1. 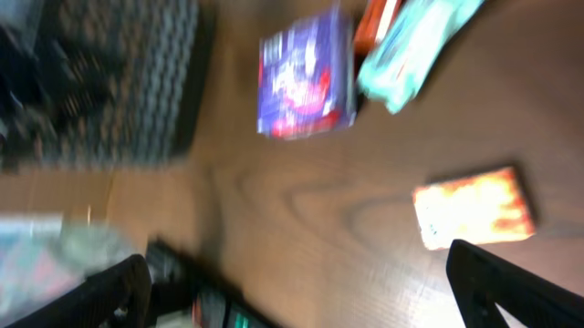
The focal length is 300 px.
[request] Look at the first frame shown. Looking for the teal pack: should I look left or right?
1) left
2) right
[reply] 2
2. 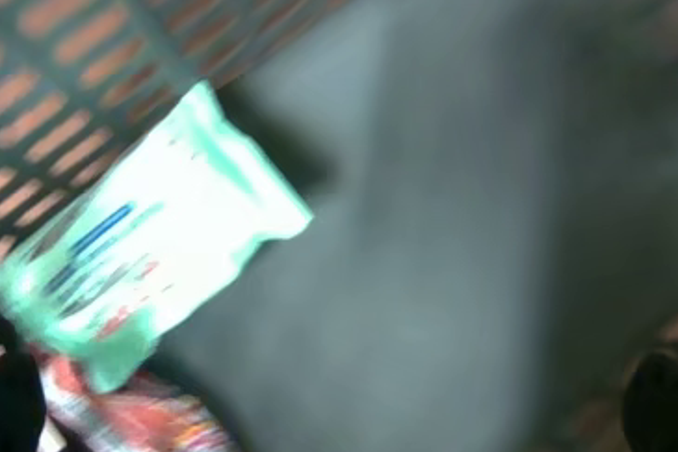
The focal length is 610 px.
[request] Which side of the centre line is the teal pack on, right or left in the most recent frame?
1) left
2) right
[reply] 1
